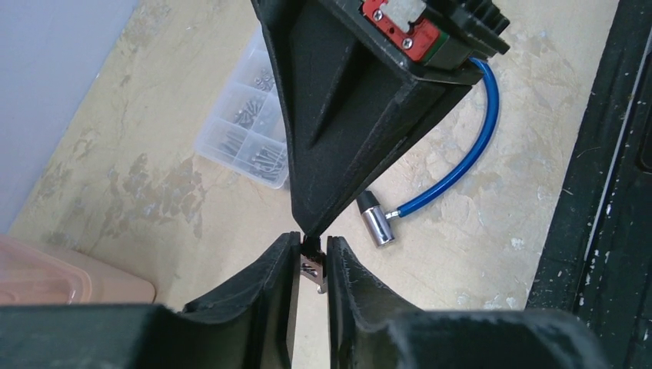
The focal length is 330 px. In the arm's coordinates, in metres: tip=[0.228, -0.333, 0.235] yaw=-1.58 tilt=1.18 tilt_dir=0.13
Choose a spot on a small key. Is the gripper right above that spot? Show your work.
Small key: pixel (314, 270)
Spot straight below the gripper: (313, 241)
Offset right in the picture: about -0.003 m
Offset up in the picture: about -0.012 m
Picture right, in the arm's axes = (cos(yaw), sin(yaw)) = (cos(-1.58), sin(-1.58)) = (-0.009, -1.000)
Picture up, in the arm's axes = (-sin(yaw), cos(yaw)) = (1.000, -0.009)
Move = offset right * picture right + offset up * picture up = -0.003 * (-0.009, -1.000) + (-0.012) * (1.000, -0.009) = (-0.012, 0.003) m
New position = tip + move = (0.228, -0.333) + (-0.012, 0.003) = (0.216, -0.330) m
Length of the move = sqrt((-0.012)^2 + 0.003^2) = 0.012 m
Lined up (within 0.02 m)? 0.012 < 0.02, so yes
